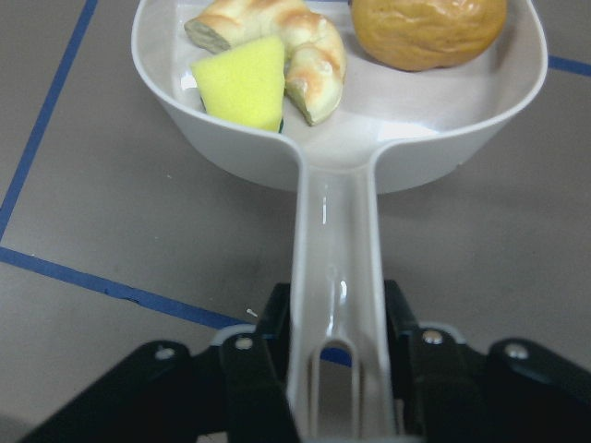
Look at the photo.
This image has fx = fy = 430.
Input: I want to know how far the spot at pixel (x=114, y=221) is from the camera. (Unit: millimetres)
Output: It's about 311 mm away.
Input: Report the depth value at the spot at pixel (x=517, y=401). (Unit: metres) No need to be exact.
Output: Maybe 0.10 m.
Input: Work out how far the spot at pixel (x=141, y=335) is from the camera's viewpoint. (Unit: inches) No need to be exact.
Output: It's about 11 in away.
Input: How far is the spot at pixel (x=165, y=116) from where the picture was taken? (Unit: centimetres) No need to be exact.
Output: About 34 cm from the camera.
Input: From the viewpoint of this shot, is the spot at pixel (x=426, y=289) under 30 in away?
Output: Yes
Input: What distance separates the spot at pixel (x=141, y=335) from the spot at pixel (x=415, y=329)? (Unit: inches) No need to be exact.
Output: ~9 in
